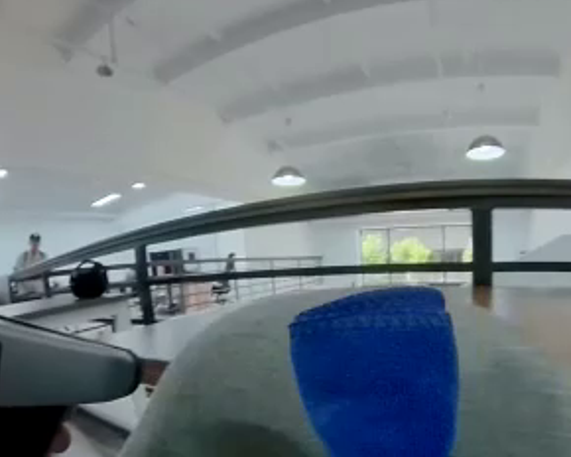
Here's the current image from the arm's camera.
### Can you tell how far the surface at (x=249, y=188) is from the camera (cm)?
651.8 cm, roughly.

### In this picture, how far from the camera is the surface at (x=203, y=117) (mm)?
The surface at (x=203, y=117) sits about 5497 mm away.

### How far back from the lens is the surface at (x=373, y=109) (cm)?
About 503.0 cm from the camera.

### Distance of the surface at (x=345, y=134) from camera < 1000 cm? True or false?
true

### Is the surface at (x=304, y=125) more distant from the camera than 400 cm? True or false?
true

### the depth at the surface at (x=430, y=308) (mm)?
75 mm, roughly.

